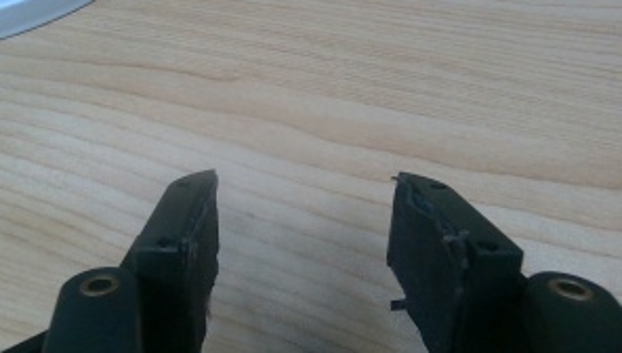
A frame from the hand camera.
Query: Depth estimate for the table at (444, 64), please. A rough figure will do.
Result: ~176 millimetres
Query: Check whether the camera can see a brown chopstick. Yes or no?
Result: no
